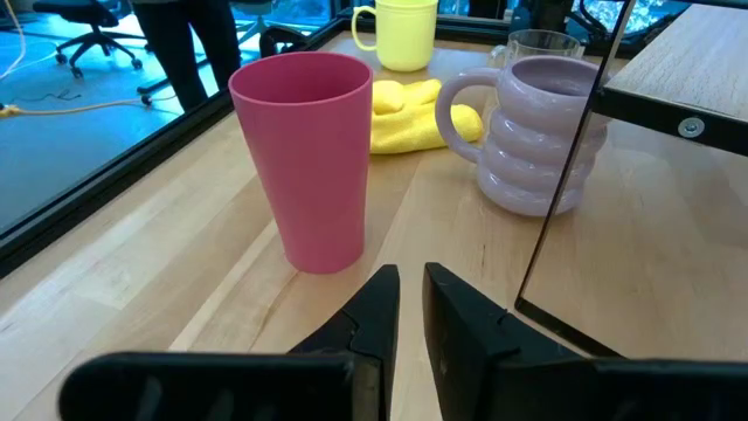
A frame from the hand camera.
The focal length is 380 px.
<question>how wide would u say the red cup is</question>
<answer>My estimate is 6.6 cm.</answer>
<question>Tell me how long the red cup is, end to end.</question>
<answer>Probably 14.1 cm.</answer>
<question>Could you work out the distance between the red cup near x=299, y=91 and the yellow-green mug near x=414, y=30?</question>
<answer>Close to 34.9 cm.</answer>
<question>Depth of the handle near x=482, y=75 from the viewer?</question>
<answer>Somewhere near 29.0 cm.</answer>
